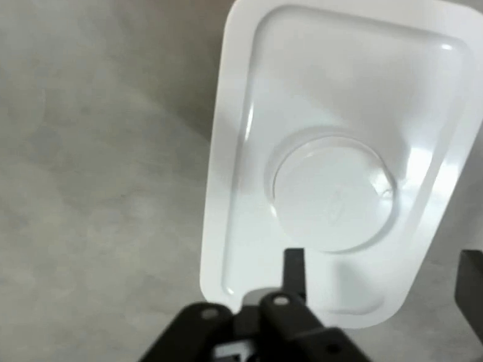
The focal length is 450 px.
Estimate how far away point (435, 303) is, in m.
0.469
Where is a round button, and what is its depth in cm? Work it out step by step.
Location: (335, 194)
Edge pixels: (278, 220), (385, 169)
Size in pixels = sqrt((385 - 278)^2 + (220 - 169)^2) = 119 px
Actual size: about 5.0 cm
Depth = focal length * actual size / size in pixels = 450 * 5.0 / 119 = 18.9 cm
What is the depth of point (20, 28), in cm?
29.8
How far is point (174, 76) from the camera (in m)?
0.322
